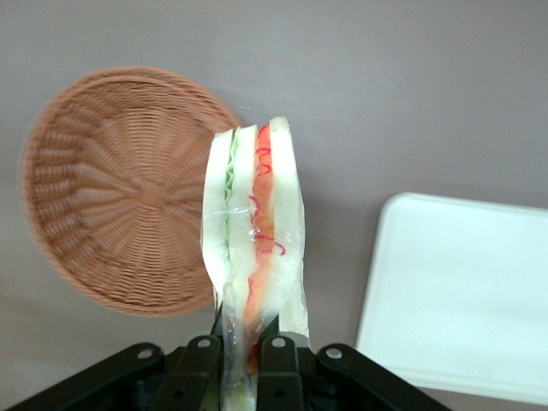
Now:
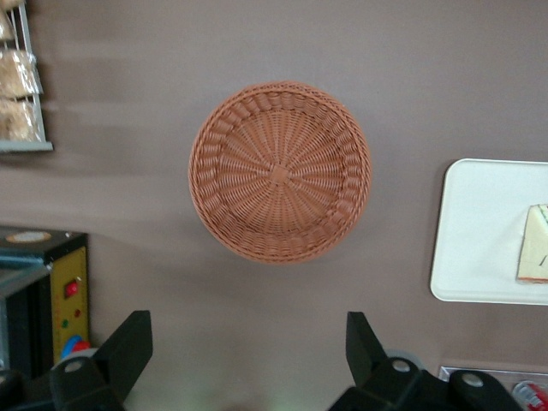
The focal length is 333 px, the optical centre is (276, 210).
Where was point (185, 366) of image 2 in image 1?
out of view
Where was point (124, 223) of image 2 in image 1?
out of view
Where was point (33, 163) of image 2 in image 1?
out of view
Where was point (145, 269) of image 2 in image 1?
out of view
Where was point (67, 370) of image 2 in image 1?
on the gripper
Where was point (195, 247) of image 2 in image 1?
[52, 277]
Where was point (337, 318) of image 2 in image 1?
hidden
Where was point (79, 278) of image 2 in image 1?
out of view
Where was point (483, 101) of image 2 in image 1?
[442, 116]
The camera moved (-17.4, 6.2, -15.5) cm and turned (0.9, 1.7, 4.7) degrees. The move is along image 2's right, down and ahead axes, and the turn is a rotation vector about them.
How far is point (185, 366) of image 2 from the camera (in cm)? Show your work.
Match in image 1: out of view, so can't triangulate
Depth by eye ≈ 66.0 cm
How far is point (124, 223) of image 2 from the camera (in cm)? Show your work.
Match in image 1: out of view, so can't triangulate
Depth by eye ≈ 60.7 cm
